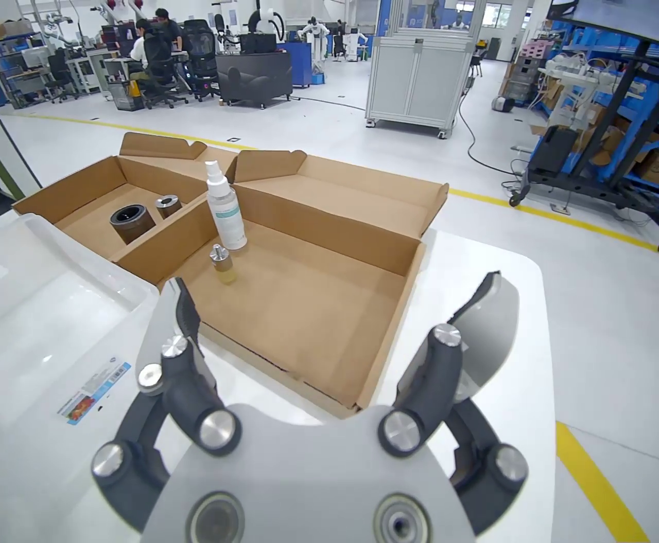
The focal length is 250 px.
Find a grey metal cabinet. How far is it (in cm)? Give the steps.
Location: (411, 86)
Edge pixels: (373, 55), (468, 69)
Size in the image = sqrt((468 - 373)^2 + (69 - 55)^2) = 96 px
Physical size ≈ 96.0 cm
Depth = focal length * physical size / size in the image = 250 * 96.0 / 96 = 250.0 cm
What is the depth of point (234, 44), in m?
3.502
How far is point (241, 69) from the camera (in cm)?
333.0
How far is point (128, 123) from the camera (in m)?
3.149
